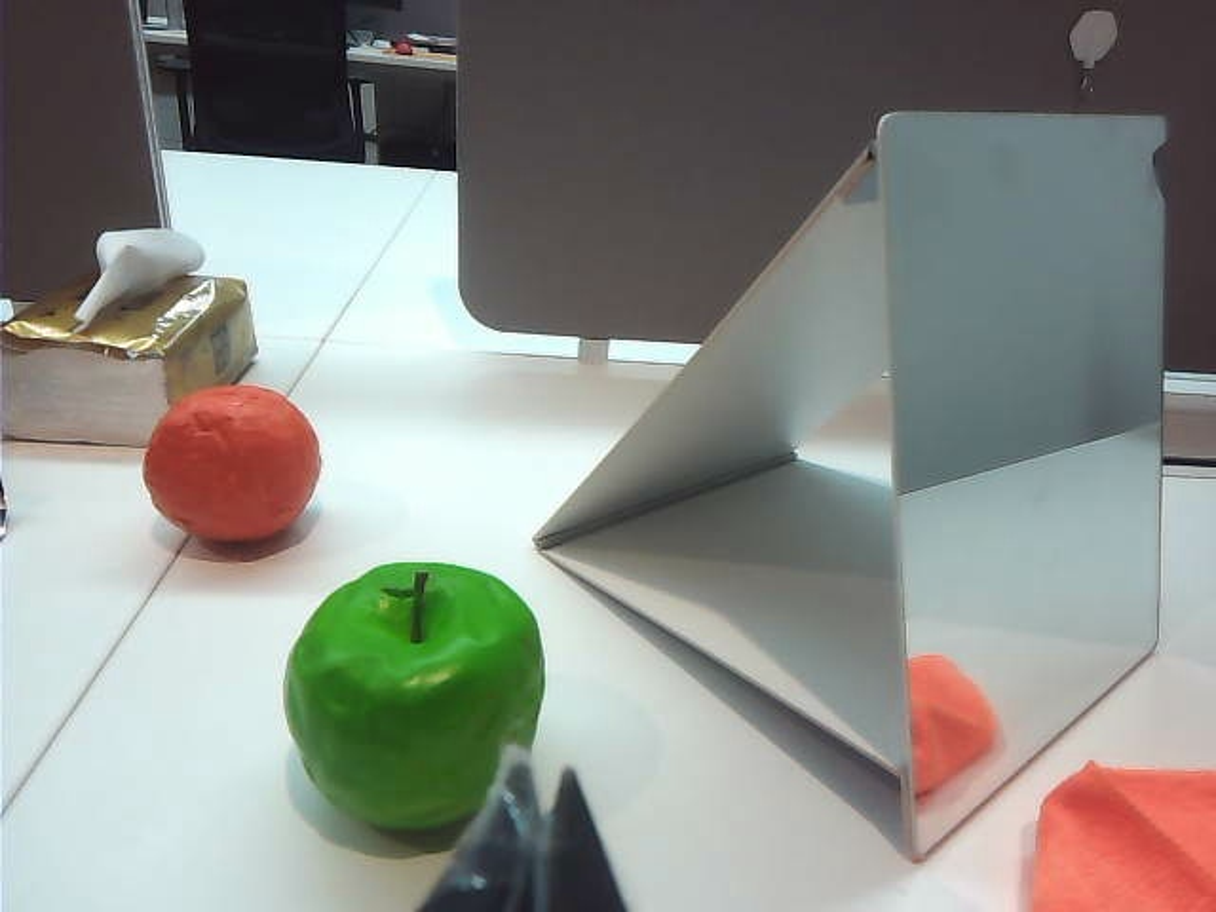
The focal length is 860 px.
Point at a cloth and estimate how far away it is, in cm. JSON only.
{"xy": [1125, 835], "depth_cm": 27.7}
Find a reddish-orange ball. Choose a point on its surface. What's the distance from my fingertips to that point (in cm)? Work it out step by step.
Where the fingertips would meet: at (539, 803), depth ≈ 9.5 cm
Reddish-orange ball: at (234, 455), depth ≈ 37.1 cm
Ahead = object depth - fingertip depth = 37.1 - 9.5 = 27.6 cm
Right of the fingertips ≈ -15.8 cm
Down from the fingertips ≈ -3.9 cm
Straight-line distance = sqrt(ahead^2 + right^2 + down^2) = sqrt(27.6^2 + (-15.8)^2 + (-3.9)^2) = 32.0 cm
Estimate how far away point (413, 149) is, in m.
3.915
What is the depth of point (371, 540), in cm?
42.0
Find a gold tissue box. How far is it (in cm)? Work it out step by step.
Pixel: (99, 384)
Opposite edges: (122, 303), (135, 445)
Size in pixels = sqrt((135 - 122)^2 + (445 - 303)^2) = 143 px
True size ≈ 8.2 cm
Distance = focal length * true size / size in pixels = 860 * 8.2 / 143 = 49.3 cm
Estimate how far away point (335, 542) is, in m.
0.417
